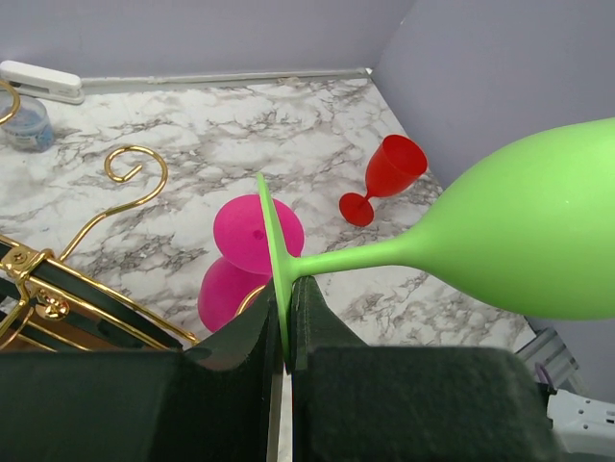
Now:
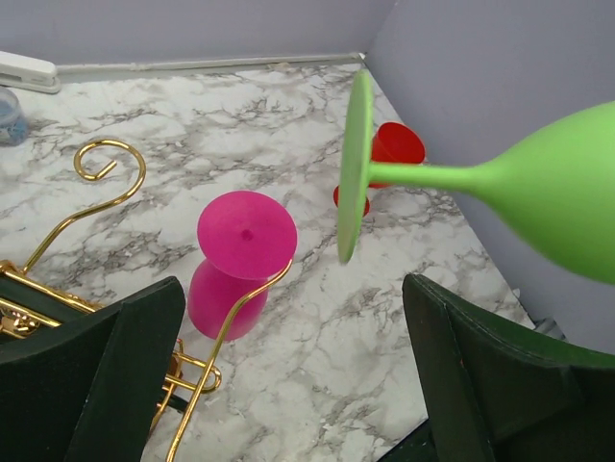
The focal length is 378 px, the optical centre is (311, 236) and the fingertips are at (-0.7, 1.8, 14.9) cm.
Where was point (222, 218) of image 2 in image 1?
[236, 219]
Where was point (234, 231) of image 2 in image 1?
[246, 231]
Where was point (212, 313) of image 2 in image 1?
[221, 311]
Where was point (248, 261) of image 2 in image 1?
[259, 257]
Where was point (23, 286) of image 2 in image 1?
[62, 272]
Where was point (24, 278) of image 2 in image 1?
[63, 265]
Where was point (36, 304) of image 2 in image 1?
[73, 288]
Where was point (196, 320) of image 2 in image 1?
[205, 318]
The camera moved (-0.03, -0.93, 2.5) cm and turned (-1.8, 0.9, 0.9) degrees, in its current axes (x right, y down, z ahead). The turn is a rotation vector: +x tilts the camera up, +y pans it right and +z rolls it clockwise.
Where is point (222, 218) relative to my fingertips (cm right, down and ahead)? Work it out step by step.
In image 1: (236, 219)
Lens distortion: small
Without the rotation = (236, 219) rotated by (1.8, -0.9, -0.9) degrees = (229, 208)
Shift in y = 208 − 218 = -10 px
Pixels from centre = 208 − 236 = -28 px
Depth = (focal length × move down − pixels from centre × move ahead) / shift = (378 × (-0.93) − (-28) × 2.5) / (-10) = (-351.54 − (-70)) / (-10) = -281.54 / (-10) = 28.2 cm
Right of the camera = (x − centre x) × depth / focal length = (222 − 311) × 28.2 / 378 = -6.6 cm
Down from the camera = (y − centre y) × depth / focal length = (218 − 236) × 28.2 / 378 = -1.3 cm
From the fingertips = (right, down, depth) − fingertips = (-6.6, -1.3, 28.2) − (-0.7, 1.8, 14.9) = (-5.9, -3.1, 13.3) cm
If I closed now, would that point be between the fingertips? no
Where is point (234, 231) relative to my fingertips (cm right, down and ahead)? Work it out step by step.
In image 1: (246, 231)
Lens distortion: small, but the parallax is too slight for a reliable depth
Depth by eye ≈ 28.3 cm
Right of the camera = (x − centre x) × depth / focal length = (234 − 311) × 28.3 / 378 = -5.8 cm
Down from the camera = (y − centre y) × depth / focal length = (231 − 236) × 28.3 / 378 = -0.4 cm
From the fingertips = (right, down, depth) − fingertips = (-5.8, -0.4, 28.3) − (-0.7, 1.8, 14.9) = (-5.1, -2.2, 13.4) cm
If I closed now, would that point be between the fingertips? no
